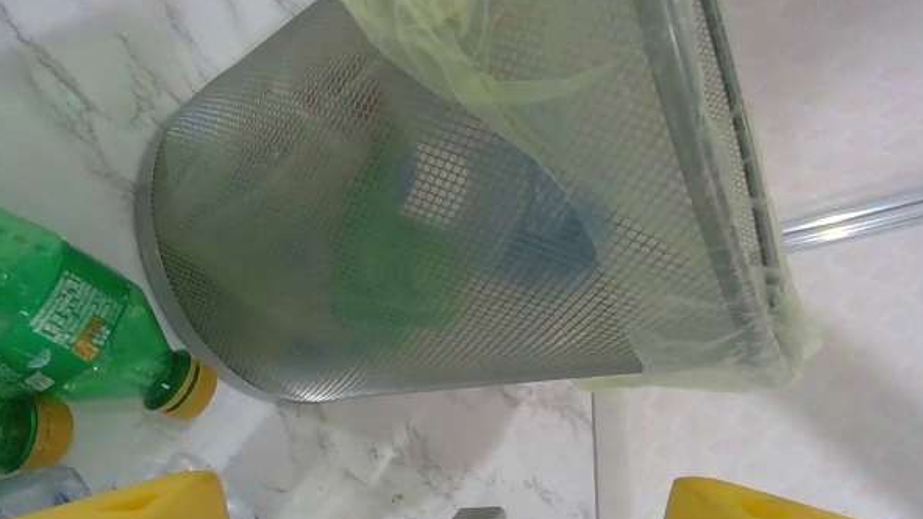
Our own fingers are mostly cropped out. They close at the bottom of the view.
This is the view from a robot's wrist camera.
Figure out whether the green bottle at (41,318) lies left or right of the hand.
Left

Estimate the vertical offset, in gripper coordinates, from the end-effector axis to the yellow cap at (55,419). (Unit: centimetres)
Down 8.6 centimetres

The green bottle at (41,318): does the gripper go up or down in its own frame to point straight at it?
Down

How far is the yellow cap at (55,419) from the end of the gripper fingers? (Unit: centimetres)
Approx. 22.0 centimetres

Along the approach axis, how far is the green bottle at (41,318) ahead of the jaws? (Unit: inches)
Approx. 4.9 inches

